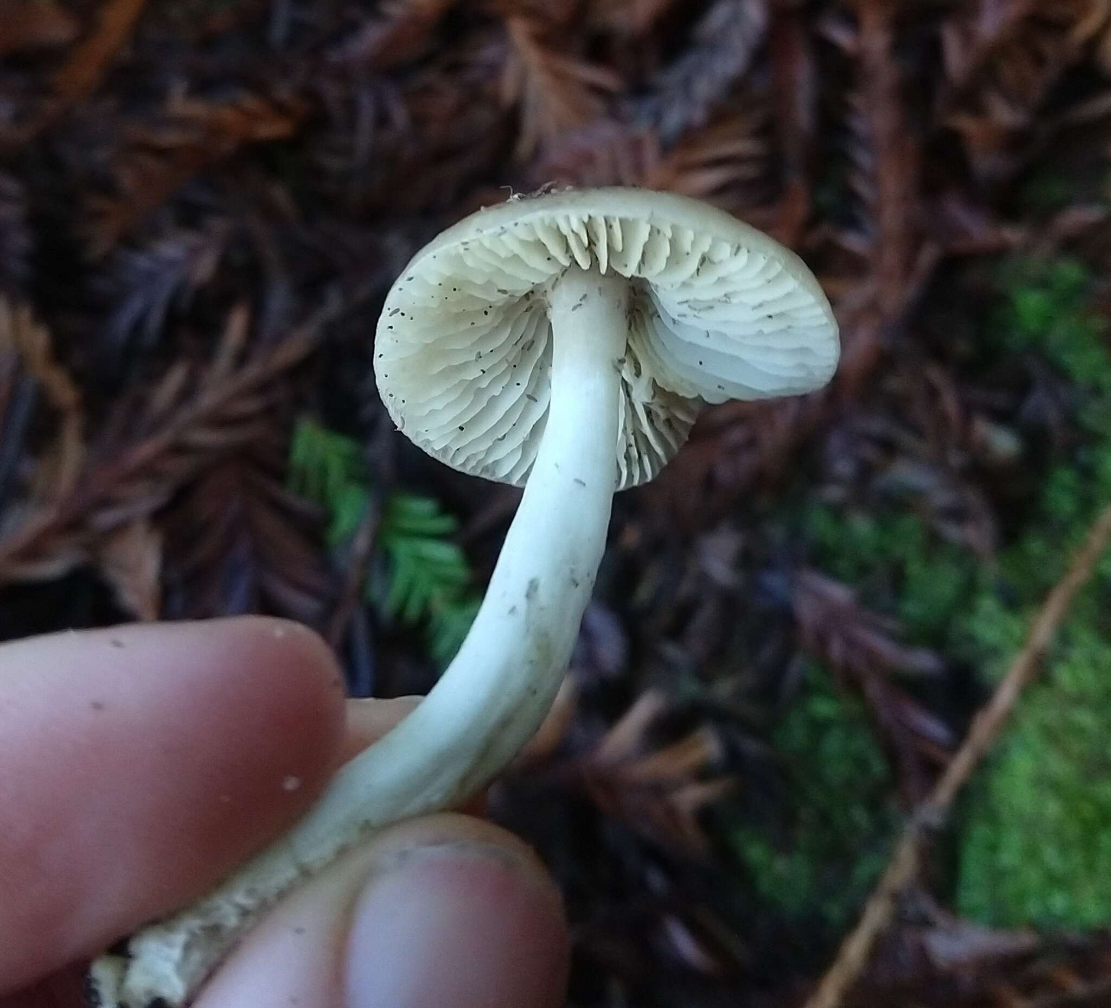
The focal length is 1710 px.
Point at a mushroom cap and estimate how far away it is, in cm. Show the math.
Pixel: (671, 348)
Endpoints: (375, 352), (824, 298)
Size in the image = sqrt((824 - 375)**2 + (352 - 298)**2) = 452 px
Physical size ~ 4.0 cm
Distance from the camera = focal length * physical size / size in the image = 1710 * 4.0 / 452 = 15.1 cm
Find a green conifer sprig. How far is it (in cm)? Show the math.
Pixel: (400, 545)
Endpoints: (298, 423), (465, 636)
Size in the image = sqrt((465 - 298)**2 + (636 - 423)**2) = 271 px
Physical size ~ 2.9 cm
Distance from the camera = focal length * physical size / size in the image = 1710 * 2.9 / 271 = 18.3 cm
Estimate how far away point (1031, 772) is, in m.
0.17
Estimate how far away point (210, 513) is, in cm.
18.2
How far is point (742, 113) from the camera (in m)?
0.19
